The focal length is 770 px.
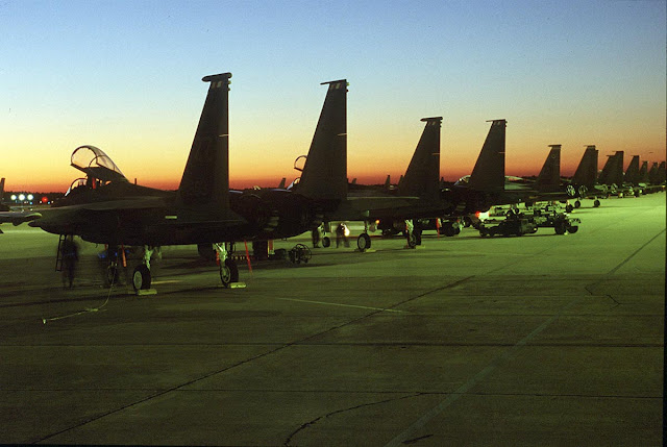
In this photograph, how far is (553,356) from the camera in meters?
10.9

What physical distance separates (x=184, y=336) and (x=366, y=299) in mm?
5516

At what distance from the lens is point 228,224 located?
740 inches

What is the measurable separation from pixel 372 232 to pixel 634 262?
26628 mm

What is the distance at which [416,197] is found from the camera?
33.4 metres

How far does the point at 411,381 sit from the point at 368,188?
29.1 metres

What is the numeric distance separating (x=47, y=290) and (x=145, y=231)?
4.20 meters

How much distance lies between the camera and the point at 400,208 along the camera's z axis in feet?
112

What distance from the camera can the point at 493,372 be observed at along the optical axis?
32.8 ft

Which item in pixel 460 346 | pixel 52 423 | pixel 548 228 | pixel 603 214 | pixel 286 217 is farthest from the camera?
pixel 603 214

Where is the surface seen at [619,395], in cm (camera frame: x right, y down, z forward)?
(324, 195, 872)

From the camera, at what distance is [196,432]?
7598 millimetres

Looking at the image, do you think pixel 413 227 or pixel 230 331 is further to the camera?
pixel 413 227

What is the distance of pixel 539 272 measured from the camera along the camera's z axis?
2309cm

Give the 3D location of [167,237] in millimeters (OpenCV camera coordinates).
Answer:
(-4184, 341, 19359)

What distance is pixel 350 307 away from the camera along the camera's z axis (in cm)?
1641

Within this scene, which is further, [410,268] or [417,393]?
[410,268]

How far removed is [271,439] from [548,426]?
272 centimetres

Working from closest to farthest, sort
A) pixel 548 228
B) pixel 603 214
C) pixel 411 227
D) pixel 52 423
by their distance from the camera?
1. pixel 52 423
2. pixel 411 227
3. pixel 548 228
4. pixel 603 214

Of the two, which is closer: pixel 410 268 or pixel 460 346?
pixel 460 346

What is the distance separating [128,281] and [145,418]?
15427mm

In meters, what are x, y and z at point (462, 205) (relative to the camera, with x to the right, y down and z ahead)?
(6.20, -0.85, 37.03)

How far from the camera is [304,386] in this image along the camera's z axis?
9516mm
